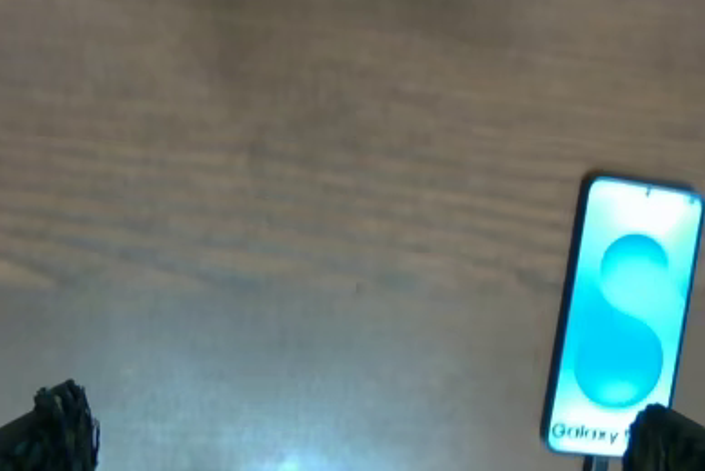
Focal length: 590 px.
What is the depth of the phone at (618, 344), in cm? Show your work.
Physical span ≈ 15.8 cm
Opposite edges: (600, 455), (645, 182)
Apparent span = √((645 - 600)² + (455 - 182)²) = 277 px
Distance from the camera = focal length · physical span / apparent span = 590 · 15.8 / 277 = 33.7 cm
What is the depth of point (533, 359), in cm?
33.7
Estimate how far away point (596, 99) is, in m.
0.34
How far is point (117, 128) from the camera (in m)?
0.29
